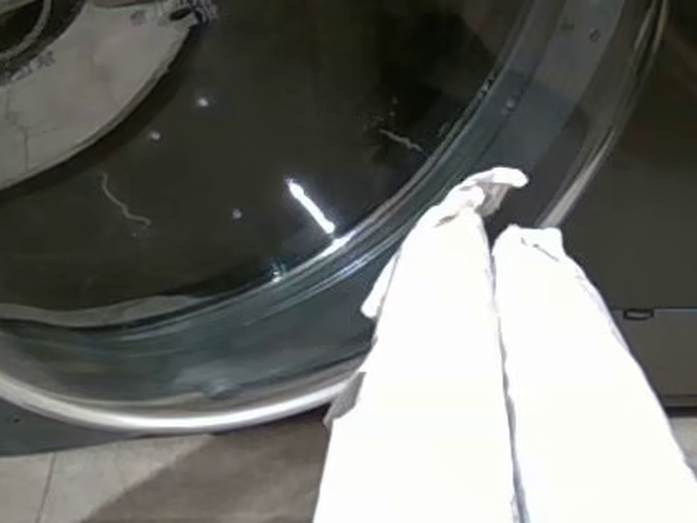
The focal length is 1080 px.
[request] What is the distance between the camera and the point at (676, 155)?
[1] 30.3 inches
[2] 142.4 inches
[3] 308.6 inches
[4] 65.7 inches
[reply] [1]
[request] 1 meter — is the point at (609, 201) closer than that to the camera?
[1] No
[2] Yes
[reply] [2]
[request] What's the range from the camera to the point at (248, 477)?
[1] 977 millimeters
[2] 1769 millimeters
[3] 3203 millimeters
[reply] [1]
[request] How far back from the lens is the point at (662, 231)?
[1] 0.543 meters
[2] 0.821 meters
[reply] [2]
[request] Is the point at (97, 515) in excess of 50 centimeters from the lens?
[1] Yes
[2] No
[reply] [1]
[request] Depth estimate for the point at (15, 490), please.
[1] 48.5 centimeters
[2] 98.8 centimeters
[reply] [2]
